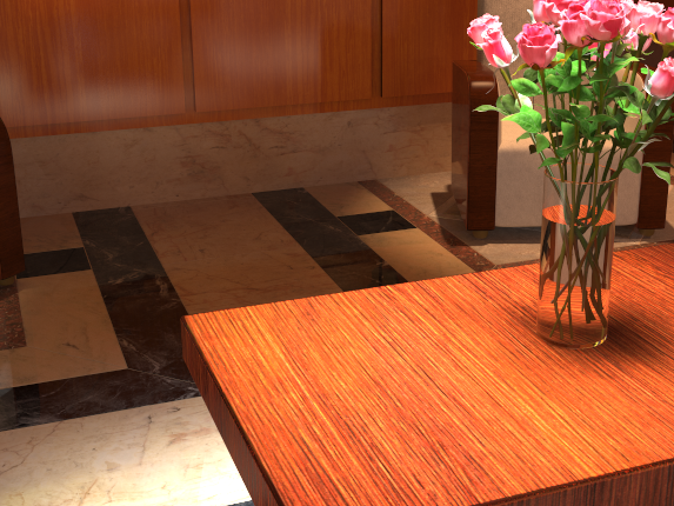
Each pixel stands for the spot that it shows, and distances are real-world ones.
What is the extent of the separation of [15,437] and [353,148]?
2300mm

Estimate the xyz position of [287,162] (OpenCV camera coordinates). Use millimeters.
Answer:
(-208, -382, 4413)

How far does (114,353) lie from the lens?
2.97 meters

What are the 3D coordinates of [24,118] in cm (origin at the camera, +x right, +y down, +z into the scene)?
(-118, -51, 397)

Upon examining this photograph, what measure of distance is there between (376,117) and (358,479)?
324 centimetres

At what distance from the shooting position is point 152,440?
2.52m

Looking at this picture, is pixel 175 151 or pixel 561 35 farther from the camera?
pixel 175 151

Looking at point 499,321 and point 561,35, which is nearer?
point 499,321

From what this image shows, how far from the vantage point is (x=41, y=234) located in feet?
12.9

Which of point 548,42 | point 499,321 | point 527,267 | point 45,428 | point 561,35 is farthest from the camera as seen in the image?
point 561,35

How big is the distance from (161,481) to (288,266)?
1.34 meters

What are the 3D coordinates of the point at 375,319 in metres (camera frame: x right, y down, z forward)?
(0.07, 0.12, 1.84)

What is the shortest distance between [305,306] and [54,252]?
2.08 meters

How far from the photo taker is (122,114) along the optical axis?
13.4 feet

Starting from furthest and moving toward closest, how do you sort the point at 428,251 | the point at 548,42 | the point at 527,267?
the point at 428,251 > the point at 527,267 > the point at 548,42

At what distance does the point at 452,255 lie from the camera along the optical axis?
3.66m

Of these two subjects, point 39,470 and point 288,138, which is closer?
point 39,470

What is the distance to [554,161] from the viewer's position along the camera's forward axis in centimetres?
157

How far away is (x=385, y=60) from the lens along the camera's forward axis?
4365mm

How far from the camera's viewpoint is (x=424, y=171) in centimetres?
464

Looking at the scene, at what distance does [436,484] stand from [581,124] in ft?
1.91

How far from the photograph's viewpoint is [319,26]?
4.22 metres

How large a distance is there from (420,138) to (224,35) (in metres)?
1.00
